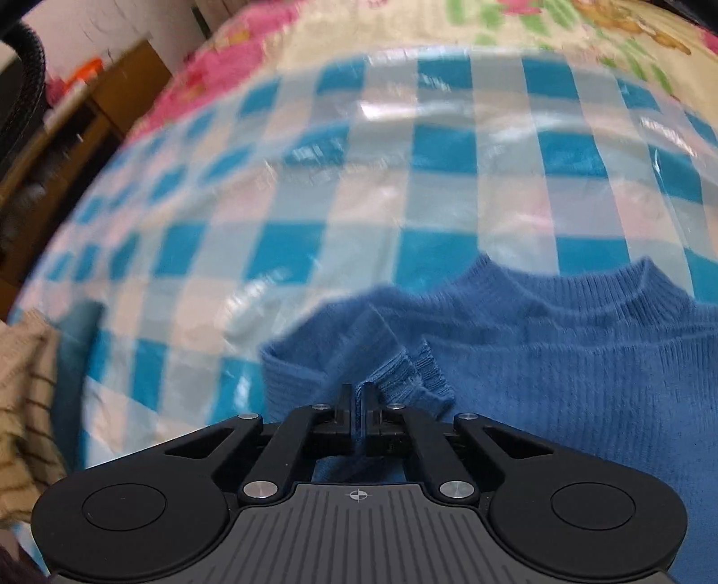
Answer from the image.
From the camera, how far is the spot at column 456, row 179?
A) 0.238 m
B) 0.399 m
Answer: A
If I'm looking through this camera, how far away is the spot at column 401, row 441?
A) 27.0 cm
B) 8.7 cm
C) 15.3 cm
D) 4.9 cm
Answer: B
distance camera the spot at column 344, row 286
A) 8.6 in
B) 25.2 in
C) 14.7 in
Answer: A
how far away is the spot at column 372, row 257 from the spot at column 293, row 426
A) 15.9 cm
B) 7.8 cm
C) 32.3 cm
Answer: A
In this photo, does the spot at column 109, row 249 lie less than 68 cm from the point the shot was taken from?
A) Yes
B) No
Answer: A
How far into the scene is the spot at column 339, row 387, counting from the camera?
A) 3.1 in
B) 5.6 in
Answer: B
